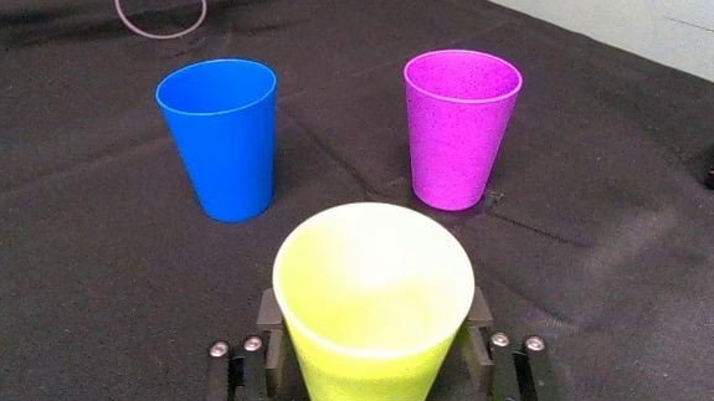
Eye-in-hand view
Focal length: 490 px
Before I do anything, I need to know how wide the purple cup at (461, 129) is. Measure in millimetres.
53 millimetres

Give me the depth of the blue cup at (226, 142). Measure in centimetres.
25.1 centimetres

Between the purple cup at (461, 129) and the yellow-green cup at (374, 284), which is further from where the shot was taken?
the purple cup

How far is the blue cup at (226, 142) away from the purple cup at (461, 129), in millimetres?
122 millimetres

